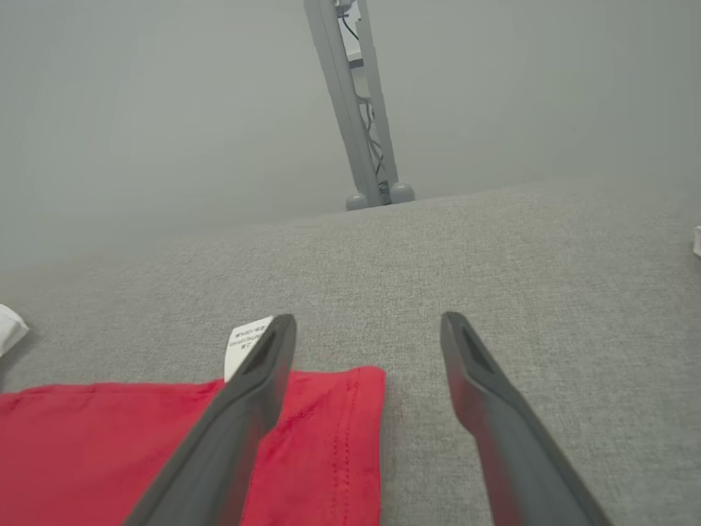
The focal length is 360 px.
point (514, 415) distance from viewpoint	6.8 cm.
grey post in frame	True.
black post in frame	False.
